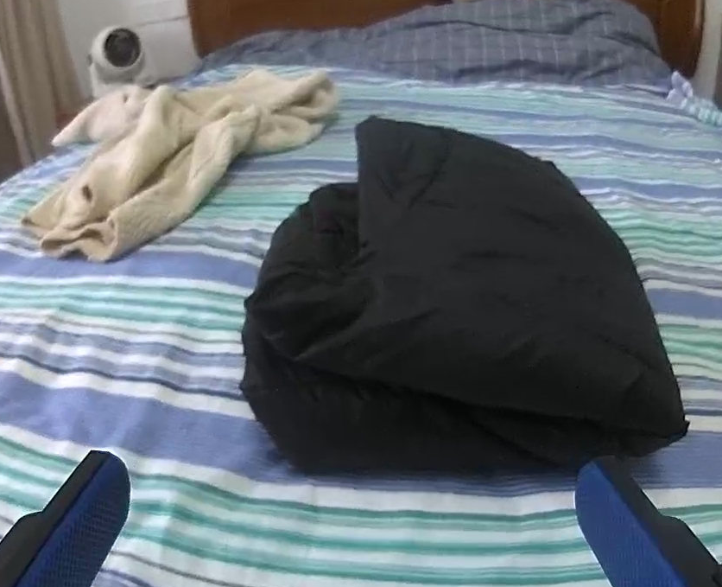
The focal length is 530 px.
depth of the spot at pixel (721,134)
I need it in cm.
~97.4 centimetres
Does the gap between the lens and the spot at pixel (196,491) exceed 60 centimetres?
No
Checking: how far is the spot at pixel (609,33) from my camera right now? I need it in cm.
~130.6 centimetres
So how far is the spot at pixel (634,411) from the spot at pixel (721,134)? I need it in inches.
~42.7 inches
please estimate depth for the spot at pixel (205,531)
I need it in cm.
~27.0 centimetres
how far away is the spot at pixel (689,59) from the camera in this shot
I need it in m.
~1.500 metres
